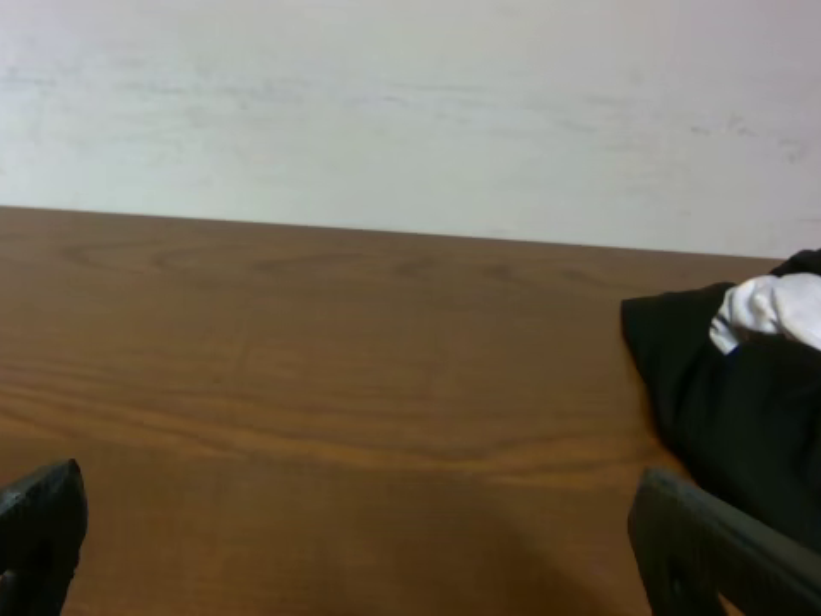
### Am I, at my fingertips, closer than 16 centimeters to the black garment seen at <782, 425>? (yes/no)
no

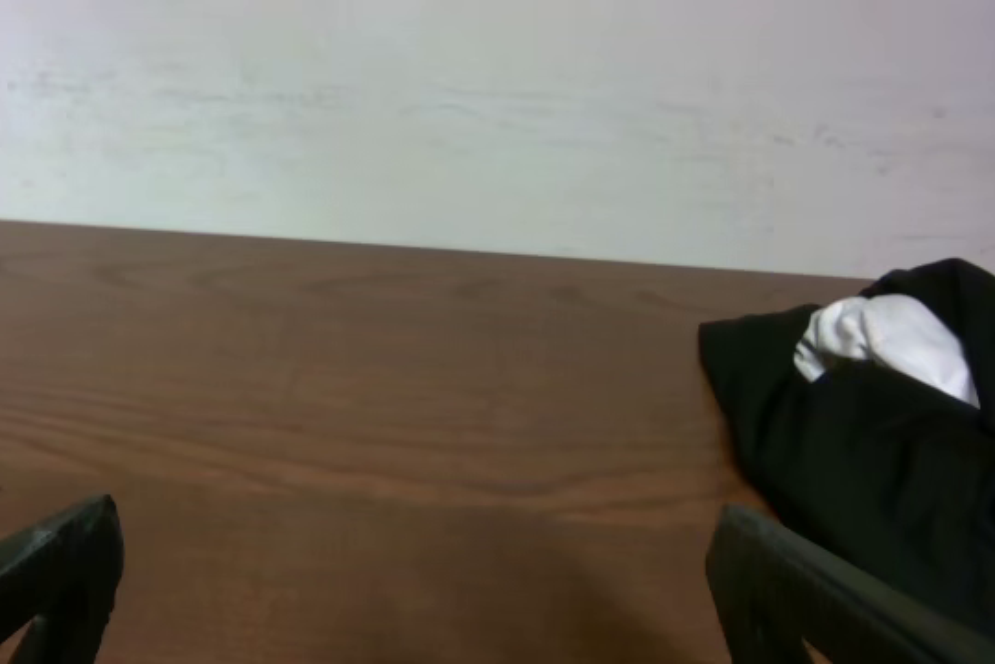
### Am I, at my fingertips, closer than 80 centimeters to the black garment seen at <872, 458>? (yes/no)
yes

